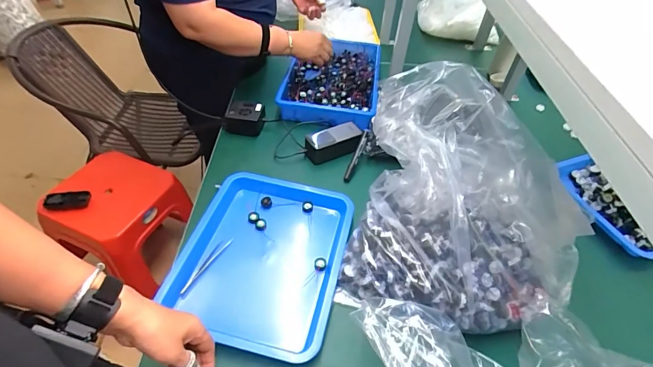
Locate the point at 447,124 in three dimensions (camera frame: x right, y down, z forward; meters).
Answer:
(0.184, -0.091, 0.568)

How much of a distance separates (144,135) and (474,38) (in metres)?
1.46

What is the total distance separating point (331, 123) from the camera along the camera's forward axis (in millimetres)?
894

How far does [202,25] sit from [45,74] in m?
0.88

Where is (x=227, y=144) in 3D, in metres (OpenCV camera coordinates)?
(-0.243, -0.095, 0.910)

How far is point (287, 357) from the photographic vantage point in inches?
20.41

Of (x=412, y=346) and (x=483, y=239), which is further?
(x=483, y=239)

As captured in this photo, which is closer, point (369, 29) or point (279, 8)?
point (369, 29)

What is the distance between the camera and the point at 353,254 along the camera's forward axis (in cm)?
64.6

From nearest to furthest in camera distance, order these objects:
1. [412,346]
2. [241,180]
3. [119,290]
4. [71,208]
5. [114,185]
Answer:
[119,290], [412,346], [241,180], [71,208], [114,185]

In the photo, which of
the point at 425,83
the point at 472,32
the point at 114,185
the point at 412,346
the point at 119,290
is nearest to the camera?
the point at 119,290

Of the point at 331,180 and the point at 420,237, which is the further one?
the point at 331,180

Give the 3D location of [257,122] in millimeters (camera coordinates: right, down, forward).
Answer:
(-165, -147, 891)

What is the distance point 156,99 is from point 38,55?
0.42m

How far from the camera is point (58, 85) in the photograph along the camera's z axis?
134.5 cm

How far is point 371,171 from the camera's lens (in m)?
0.86

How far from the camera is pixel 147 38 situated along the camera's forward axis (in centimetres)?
108.4

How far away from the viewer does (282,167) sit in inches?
33.57

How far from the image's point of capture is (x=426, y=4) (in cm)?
136.3

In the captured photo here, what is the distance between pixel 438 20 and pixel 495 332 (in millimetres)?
1200

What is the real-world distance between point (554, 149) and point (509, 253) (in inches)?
25.79

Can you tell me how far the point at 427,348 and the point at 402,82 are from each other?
406mm

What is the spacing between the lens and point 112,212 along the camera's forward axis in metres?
1.12
